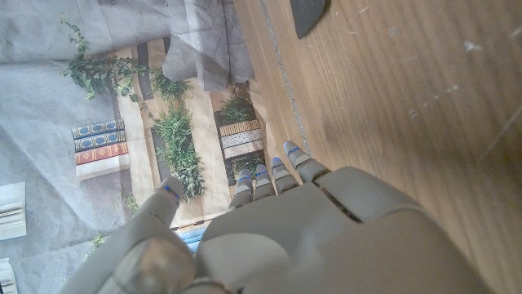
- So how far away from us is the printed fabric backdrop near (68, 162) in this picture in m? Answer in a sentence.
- Along the camera's viewing axis, the printed fabric backdrop near (68, 162) is 0.514 metres out.
